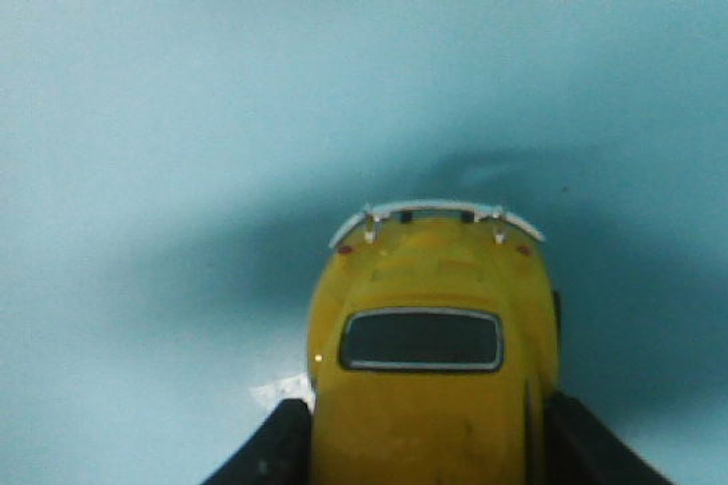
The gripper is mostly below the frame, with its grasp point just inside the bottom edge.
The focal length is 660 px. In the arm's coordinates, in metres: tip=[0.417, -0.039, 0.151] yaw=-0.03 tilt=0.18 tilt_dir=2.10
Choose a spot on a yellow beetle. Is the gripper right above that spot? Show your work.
Yellow beetle: at (434, 328)
Spot straight below the gripper: (426, 481)
Offset right in the image ~ 0.001 m
Offset up in the image ~ 0.030 m
Image right, in the arm's axes = (cos(yaw), sin(yaw)) = (cos(-0.03), sin(-0.03)) = (1.000, -0.030)
Image up, in the arm's axes = (-sin(yaw), cos(yaw)) = (0.030, 1.000)
Move = offset right * image right + offset up * image up = 0.001 * (1.000, -0.030) + 0.030 * (0.030, 1.000) = (0.002, 0.030) m
New position = tip + move = (0.417, -0.039) + (0.002, 0.030) = (0.419, -0.009) m
Length of the move = sqrt(0.002**2 + 0.030**2) = 0.030 m
Lined up (within 0.02 m)? 0.030 >= 0.02, so no
